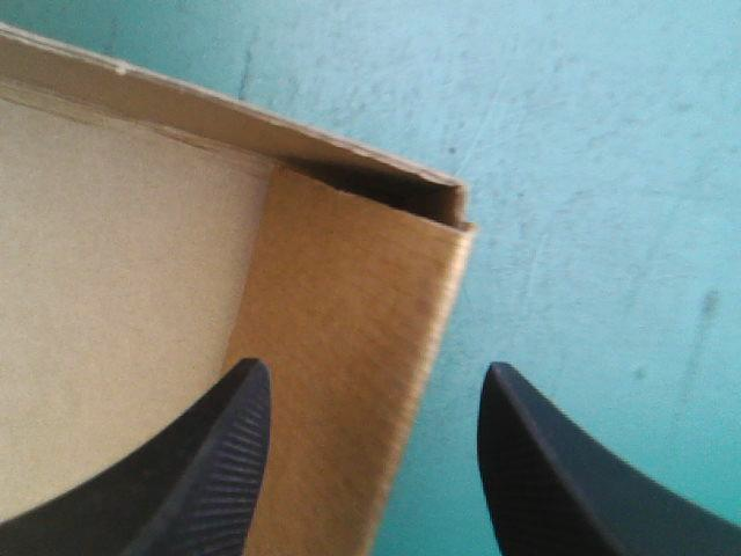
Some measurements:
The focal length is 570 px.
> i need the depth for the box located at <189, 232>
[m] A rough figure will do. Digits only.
0.21
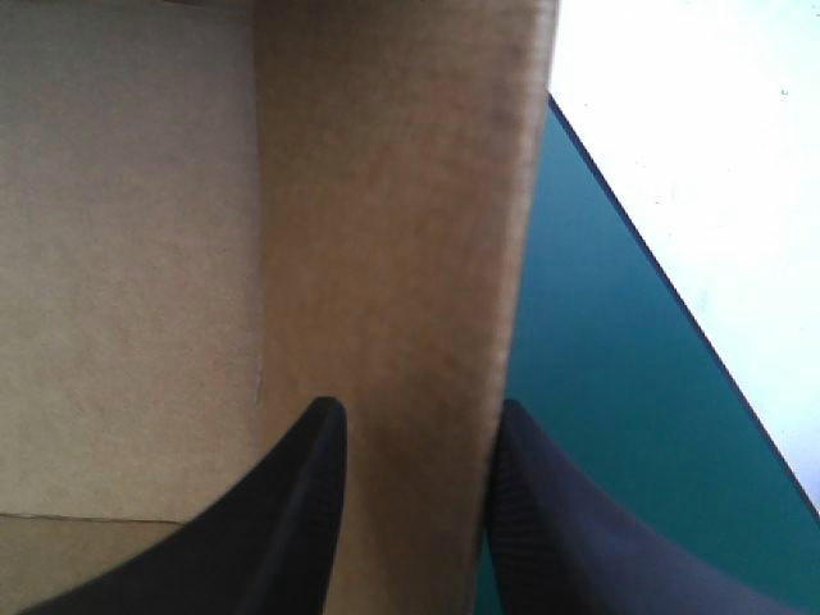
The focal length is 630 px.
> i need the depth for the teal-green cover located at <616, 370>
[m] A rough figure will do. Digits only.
0.24
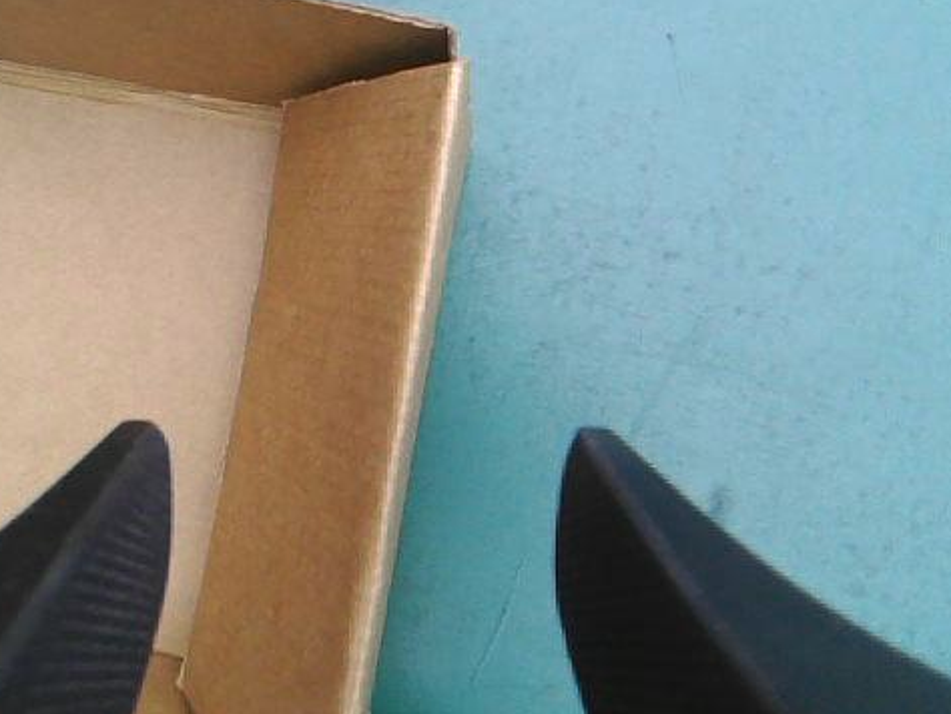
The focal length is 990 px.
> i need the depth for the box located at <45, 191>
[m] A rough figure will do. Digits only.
0.33
